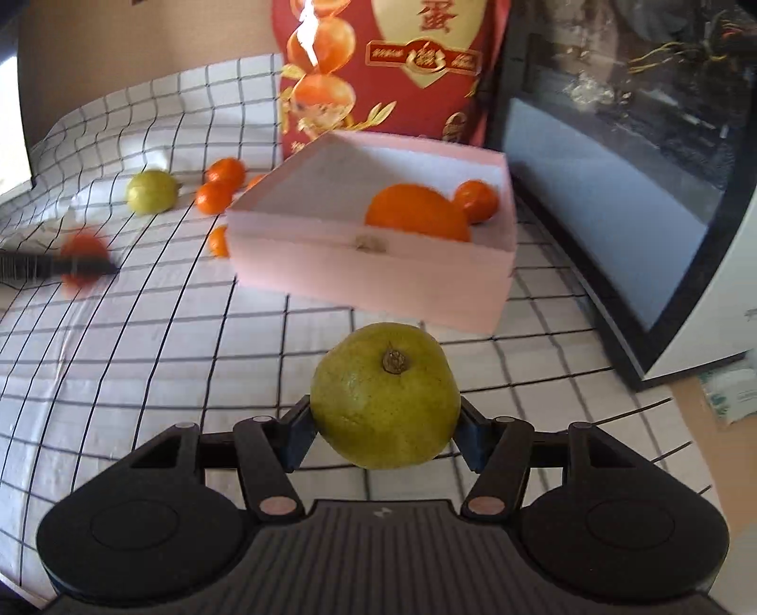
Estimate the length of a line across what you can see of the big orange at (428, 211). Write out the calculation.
True span: about 6.9 cm
Edges: (372, 201), (465, 218)
Span in pixels = sqrt((465 - 372)^2 + (218 - 201)^2) = 95 px
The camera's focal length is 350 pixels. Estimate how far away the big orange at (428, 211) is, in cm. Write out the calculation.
Depth = focal length * true span / span in pixels = 350 * 6.9 / 95 = 25.4 cm
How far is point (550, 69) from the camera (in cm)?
32.0
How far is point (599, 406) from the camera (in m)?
0.20
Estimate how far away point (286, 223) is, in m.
0.22
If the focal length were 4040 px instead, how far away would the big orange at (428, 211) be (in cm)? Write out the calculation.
Depth = focal length * true span / span in pixels = 4040 * 6.9 / 95 = 293.4 cm
